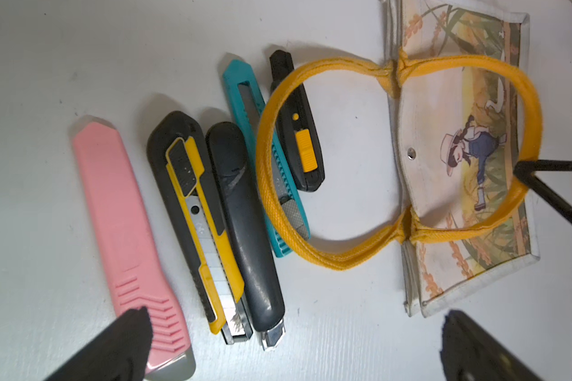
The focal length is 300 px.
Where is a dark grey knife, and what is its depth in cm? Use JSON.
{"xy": [243, 222], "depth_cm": 21.0}
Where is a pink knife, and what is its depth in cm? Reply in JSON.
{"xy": [126, 231], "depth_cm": 17.7}
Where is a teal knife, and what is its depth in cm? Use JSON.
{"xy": [246, 105], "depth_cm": 22.4}
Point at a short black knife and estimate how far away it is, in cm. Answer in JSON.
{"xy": [297, 130], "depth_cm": 24.0}
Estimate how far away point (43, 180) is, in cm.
16.6
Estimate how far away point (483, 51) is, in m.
0.416
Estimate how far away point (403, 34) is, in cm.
32.8
